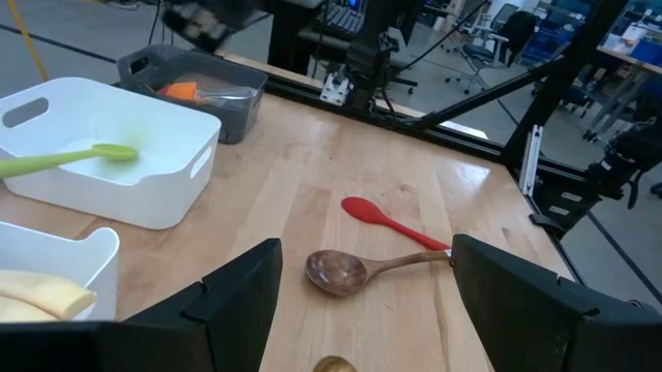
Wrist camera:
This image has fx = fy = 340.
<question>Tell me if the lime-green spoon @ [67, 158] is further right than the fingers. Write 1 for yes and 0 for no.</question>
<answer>0</answer>
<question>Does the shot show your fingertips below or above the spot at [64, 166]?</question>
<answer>below</answer>
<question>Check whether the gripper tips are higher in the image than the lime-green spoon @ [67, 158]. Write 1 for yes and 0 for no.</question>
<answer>0</answer>
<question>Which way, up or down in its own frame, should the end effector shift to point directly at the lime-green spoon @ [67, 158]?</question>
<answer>down</answer>
